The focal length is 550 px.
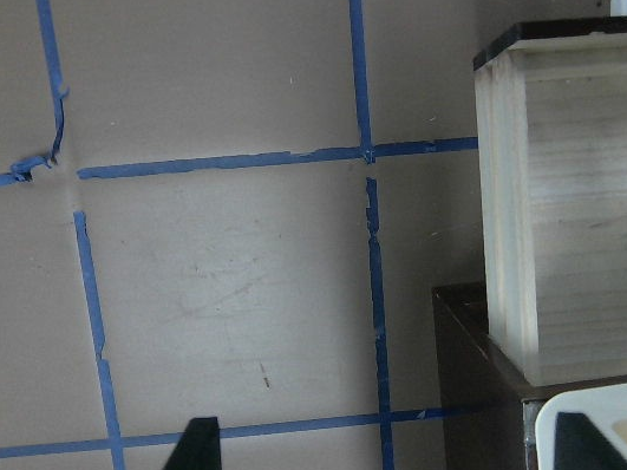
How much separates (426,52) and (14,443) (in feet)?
1.604

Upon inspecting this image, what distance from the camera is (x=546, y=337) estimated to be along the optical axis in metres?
0.347

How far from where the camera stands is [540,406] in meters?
0.260

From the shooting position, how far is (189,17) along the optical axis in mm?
433

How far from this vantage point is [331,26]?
43.3cm

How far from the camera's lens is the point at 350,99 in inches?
17.44

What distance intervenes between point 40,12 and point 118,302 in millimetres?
238

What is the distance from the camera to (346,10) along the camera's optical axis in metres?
0.431

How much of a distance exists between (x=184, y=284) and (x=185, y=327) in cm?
3.9

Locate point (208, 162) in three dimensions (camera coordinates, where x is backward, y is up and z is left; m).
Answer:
(-0.453, 0.059, 0.086)

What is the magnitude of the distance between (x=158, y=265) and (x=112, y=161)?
0.304ft

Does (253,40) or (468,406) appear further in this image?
(253,40)

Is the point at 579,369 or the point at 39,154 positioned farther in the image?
the point at 39,154

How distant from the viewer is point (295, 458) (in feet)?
1.637

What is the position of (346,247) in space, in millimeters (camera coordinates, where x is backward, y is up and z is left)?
(-465, -11, -28)

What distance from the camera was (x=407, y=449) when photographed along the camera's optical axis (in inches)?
19.57

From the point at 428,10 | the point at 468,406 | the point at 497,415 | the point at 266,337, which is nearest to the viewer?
the point at 497,415

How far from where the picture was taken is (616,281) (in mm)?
343

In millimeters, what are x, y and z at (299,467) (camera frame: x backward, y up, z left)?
(-500, -211, 13)

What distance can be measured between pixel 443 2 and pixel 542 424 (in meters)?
0.324

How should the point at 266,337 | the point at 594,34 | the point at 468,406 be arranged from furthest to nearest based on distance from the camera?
the point at 266,337 > the point at 468,406 > the point at 594,34

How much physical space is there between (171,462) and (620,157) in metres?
0.324

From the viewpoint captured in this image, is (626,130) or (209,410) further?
(209,410)
